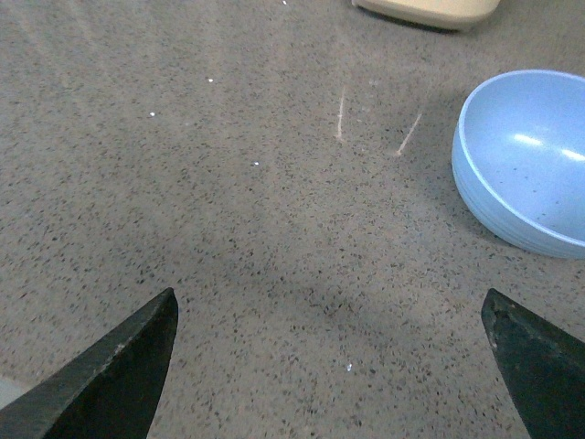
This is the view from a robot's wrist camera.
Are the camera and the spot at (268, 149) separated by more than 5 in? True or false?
true
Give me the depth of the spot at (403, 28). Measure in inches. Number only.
14.2
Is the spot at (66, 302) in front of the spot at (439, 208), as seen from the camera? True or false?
true
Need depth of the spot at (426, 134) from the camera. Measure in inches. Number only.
11.5
